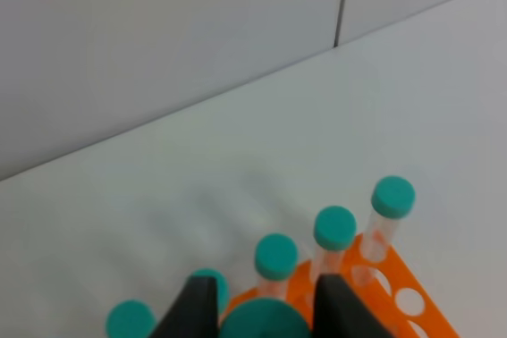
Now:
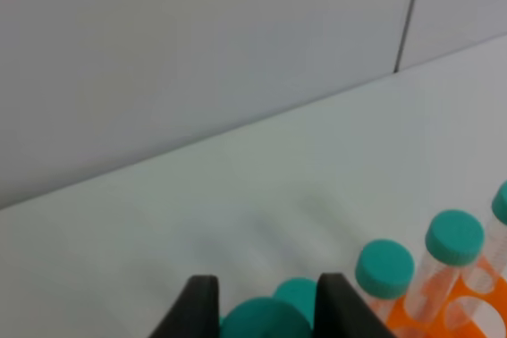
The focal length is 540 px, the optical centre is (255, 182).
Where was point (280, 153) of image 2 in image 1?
[222, 131]
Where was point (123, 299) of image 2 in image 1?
[79, 271]
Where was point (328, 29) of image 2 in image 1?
[264, 14]
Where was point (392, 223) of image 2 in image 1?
[315, 197]
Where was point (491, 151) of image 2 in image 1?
[411, 126]
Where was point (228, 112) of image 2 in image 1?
[174, 93]
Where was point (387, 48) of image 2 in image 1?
[324, 26]
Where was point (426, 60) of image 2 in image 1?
[363, 33]
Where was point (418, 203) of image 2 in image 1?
[340, 177]
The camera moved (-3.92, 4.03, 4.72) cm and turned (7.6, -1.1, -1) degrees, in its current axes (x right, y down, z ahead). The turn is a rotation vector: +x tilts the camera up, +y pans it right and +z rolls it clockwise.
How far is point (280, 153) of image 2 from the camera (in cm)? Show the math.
Match in image 1: (222, 131)
Lens distortion: small
Corrected for the turn = (222, 131) rotated by (-7.6, 1.1, 1) degrees = (233, 202)
Shift in y = 202 - 153 = 49 px
Pixels from centre = 202 - 182 = 20 px
Depth = (focal length * move down - pixels from centre * move ahead) / shift = (540 * 4.03 - 20 * 4.72) / 49 = (2176.2 - 94.4) / 49 = 2081.8 / 49 = 42.5 cm
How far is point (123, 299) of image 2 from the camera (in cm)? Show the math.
Match in image 1: (79, 271)
Lens distortion: small
Corrected for the turn = (79, 271) rotated by (-7.6, 1.1, 1) degrees = (83, 343)
Shift in y = 343 - 299 = 44 px
Pixels from centre = 343 - 182 = 161 px
Depth = (focal length * move down - pixels from centre * move ahead) / shift = (540 * 4.03 - 161 * 4.72) / 44 = (2176.2 - 759.92) / 44 = 1416.28 / 44 = 32.2 cm
